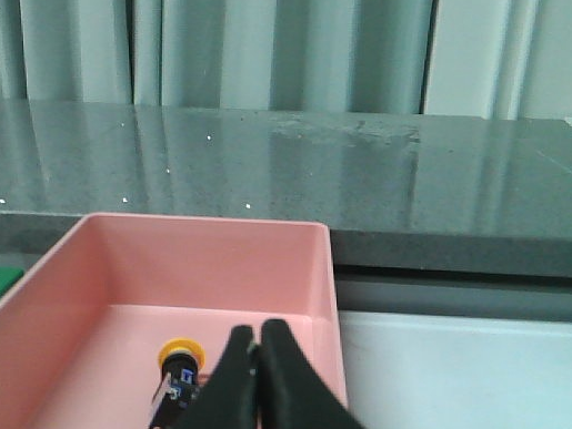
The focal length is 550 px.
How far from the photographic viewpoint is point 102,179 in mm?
662

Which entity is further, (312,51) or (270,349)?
(312,51)

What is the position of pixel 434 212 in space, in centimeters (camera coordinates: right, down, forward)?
(16.0, -0.2, 60.2)

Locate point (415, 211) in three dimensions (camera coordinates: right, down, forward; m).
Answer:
(0.141, -0.004, 0.603)

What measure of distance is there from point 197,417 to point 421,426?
0.399 m

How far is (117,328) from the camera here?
0.525 metres

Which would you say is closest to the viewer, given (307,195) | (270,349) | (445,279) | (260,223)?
(270,349)

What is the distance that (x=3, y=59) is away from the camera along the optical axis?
1110mm

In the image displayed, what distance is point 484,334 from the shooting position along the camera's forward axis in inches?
22.02

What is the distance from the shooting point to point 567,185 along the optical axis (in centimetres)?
71.7

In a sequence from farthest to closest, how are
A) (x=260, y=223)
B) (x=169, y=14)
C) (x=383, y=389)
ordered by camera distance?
(x=169, y=14) → (x=260, y=223) → (x=383, y=389)

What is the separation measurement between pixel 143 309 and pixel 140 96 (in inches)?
26.98

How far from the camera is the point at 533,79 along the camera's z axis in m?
1.116

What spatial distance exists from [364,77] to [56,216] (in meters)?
0.768

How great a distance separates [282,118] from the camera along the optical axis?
1.072 metres

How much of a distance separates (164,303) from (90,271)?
0.277ft

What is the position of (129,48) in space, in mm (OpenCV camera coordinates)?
(-321, -341, 1110)

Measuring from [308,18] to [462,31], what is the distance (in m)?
0.301

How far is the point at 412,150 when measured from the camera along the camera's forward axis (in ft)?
2.837

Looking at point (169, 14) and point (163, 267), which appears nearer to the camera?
point (163, 267)

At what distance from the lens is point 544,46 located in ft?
3.580

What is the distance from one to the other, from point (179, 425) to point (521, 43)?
1158 millimetres
